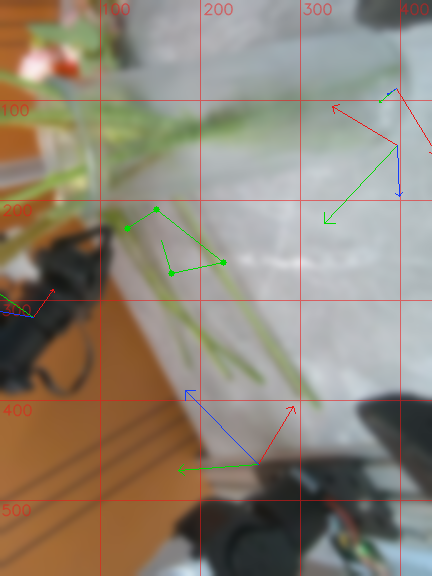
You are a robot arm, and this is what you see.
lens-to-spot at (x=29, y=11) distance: 52.2 cm
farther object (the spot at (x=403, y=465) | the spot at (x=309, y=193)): the spot at (x=309, y=193)
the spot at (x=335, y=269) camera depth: 33.7 cm
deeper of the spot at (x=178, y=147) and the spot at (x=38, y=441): the spot at (x=38, y=441)
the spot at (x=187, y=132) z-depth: 16.1 cm
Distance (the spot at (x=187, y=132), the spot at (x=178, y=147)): 0.8 cm
